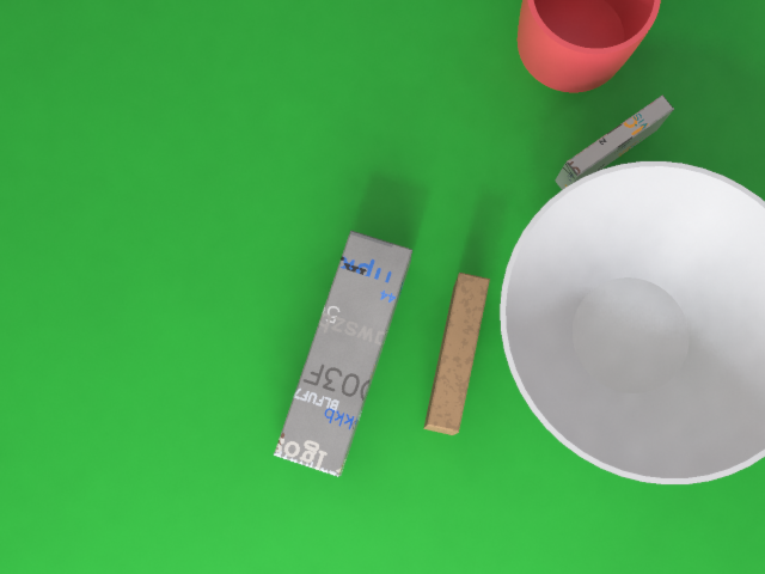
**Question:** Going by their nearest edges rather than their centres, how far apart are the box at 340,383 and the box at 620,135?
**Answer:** 9 cm.

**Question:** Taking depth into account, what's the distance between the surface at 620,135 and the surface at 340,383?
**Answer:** 20 cm.

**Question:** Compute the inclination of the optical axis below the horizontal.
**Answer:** 79°.

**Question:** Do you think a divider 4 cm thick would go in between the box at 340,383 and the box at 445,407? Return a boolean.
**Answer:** False

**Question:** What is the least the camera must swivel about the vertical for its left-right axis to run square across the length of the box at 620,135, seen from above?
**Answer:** 55°.

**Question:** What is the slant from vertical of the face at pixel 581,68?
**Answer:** 3°.

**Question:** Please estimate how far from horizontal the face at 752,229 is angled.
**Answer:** 55°.

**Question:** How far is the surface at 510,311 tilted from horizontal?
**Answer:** 57°.

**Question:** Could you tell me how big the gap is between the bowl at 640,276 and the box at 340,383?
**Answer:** 6 cm.

